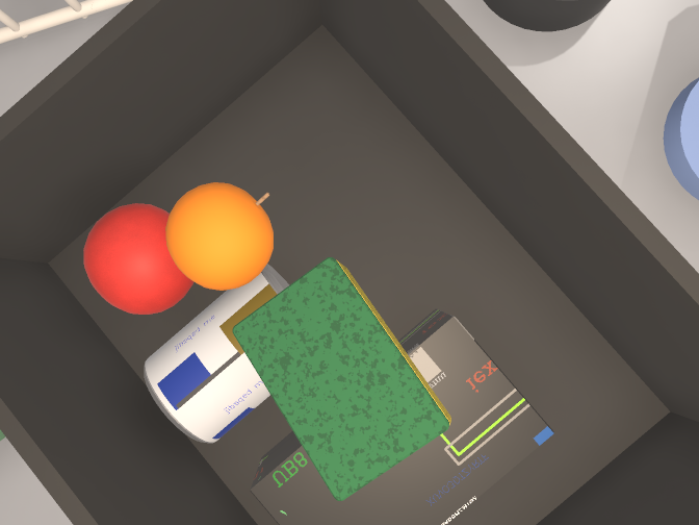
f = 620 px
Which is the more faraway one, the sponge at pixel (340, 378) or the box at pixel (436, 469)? The box is more distant.
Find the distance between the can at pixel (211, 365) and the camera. I'd say 0.384 m.
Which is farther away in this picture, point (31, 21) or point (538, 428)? Point (31, 21), by depth.
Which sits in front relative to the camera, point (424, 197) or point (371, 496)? That's point (371, 496).
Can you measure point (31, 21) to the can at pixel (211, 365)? approx 0.310 m
